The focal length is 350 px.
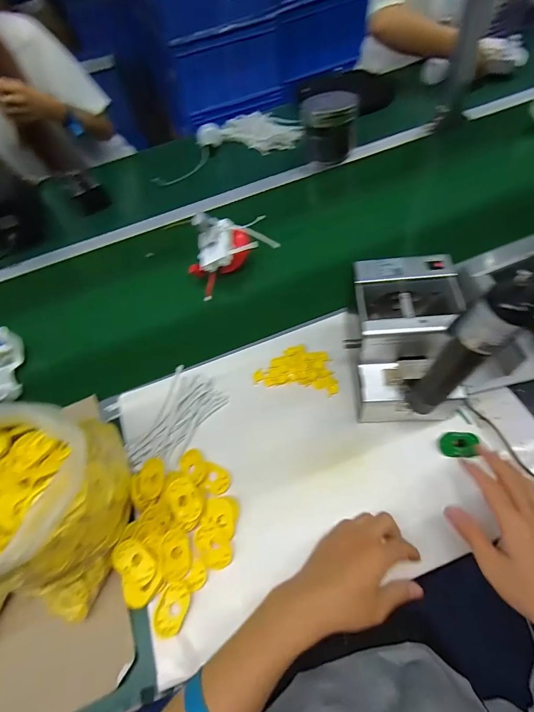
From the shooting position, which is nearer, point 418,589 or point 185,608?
point 418,589

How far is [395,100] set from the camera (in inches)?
39.37

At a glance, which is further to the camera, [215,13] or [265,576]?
[215,13]

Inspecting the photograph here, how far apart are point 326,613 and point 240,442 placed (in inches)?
8.81

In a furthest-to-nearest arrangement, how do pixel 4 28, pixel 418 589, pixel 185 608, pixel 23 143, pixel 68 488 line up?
pixel 23 143
pixel 4 28
pixel 185 608
pixel 418 589
pixel 68 488

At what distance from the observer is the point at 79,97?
3.164 ft

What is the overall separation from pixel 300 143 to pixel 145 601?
994mm

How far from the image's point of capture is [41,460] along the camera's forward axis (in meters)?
0.378

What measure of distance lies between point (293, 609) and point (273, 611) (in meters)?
0.021

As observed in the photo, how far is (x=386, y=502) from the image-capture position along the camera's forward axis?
1.509 ft

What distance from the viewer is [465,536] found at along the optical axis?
36.6 centimetres

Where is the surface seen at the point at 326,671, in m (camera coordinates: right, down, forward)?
(0.074, 0.391, 0.428)

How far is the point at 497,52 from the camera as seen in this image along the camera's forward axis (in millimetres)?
881

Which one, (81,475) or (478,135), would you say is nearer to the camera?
(81,475)

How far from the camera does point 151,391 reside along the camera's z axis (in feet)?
1.879

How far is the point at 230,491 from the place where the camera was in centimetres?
47.2

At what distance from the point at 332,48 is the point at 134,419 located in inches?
65.82

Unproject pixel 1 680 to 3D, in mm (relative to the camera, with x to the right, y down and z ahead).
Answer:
(-342, 419, 446)

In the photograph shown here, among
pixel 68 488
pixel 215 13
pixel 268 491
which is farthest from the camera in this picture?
pixel 215 13

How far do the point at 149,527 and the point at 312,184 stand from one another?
860mm

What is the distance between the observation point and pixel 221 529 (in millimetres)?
441

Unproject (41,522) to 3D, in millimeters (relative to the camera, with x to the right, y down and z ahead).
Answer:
(-204, 150, 312)

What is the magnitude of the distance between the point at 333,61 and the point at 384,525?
176.6cm
